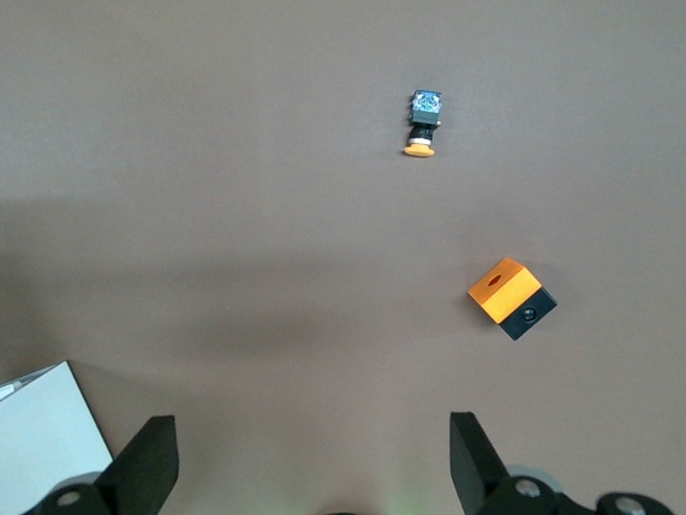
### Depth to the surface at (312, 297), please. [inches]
25.8

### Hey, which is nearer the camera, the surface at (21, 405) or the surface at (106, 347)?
surface at (21, 405)

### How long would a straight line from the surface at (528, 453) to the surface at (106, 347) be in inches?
25.2

